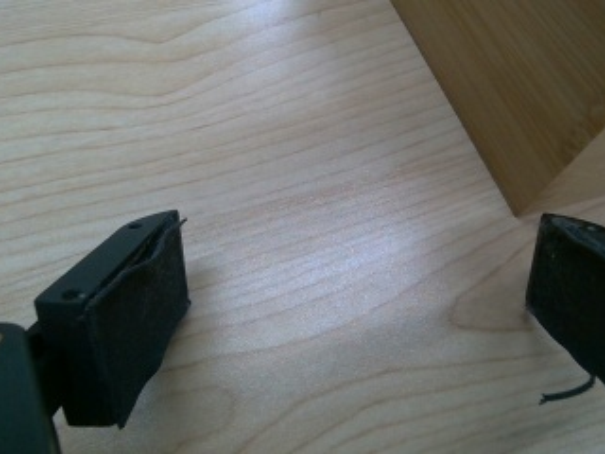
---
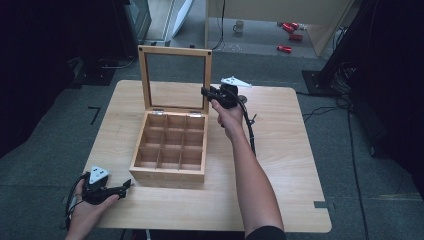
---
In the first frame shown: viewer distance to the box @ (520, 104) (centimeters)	10.1
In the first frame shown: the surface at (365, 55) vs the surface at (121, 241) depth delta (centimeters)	6.5
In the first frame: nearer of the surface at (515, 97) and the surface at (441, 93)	surface at (515, 97)
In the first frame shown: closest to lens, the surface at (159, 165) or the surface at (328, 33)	surface at (159, 165)
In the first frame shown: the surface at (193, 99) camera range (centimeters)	13.0
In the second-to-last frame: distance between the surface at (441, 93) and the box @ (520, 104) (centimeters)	3.5
